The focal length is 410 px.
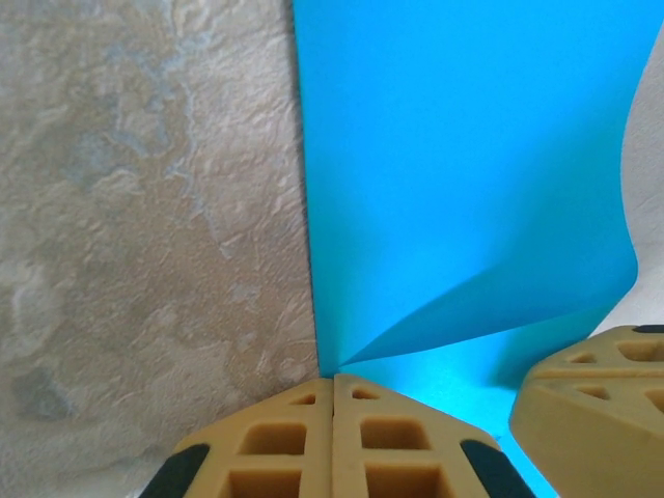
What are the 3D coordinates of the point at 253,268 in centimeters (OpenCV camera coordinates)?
(-1.3, 0.4, 7.3)

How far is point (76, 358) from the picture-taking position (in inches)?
2.52

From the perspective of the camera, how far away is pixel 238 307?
2.94 inches

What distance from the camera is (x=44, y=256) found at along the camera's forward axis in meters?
0.057

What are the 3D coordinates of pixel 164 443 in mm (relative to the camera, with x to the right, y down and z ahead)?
(-32, 38, 78)

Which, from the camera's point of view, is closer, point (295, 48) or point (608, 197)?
point (295, 48)

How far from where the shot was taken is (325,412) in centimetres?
7.4

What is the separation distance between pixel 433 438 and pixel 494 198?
2.26 inches

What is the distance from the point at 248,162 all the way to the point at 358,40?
0.027m

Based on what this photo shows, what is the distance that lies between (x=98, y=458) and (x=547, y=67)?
12.0cm

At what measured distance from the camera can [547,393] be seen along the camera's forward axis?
0.088 metres

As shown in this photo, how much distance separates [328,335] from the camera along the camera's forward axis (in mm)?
87

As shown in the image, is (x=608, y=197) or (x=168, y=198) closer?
(x=168, y=198)

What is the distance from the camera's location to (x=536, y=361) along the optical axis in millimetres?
118

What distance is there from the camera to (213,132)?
0.202 feet

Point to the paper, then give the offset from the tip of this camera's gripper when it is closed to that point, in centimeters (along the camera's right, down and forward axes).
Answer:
(467, 156), offset (2.9, -5.4, -0.7)

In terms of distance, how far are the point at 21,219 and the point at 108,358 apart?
2.6cm
